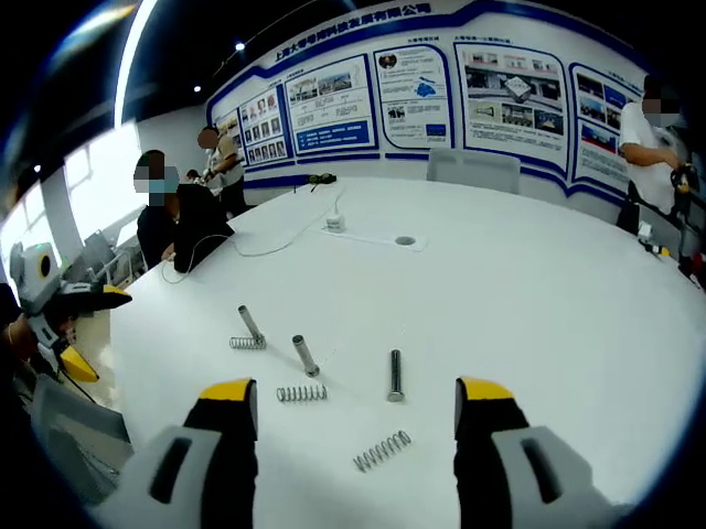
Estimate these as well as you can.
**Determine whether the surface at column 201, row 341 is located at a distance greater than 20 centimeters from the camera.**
Yes.

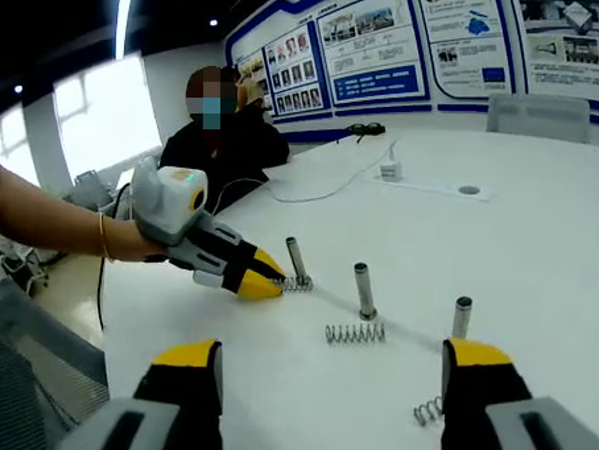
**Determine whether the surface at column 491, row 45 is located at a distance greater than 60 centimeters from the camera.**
Yes.

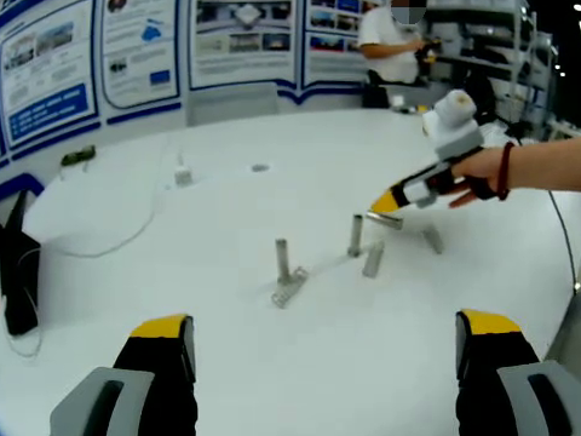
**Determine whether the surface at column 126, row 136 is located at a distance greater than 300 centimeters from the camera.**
No.

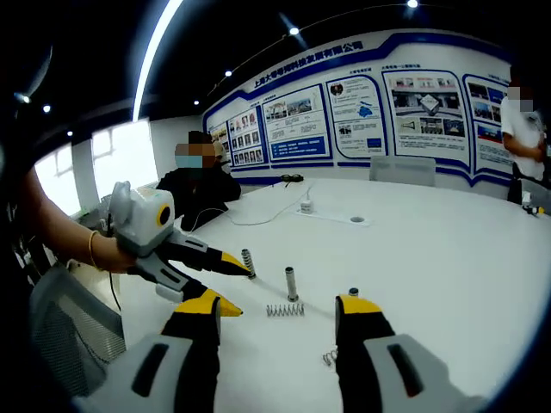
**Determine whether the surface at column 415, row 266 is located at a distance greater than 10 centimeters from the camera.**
Yes.

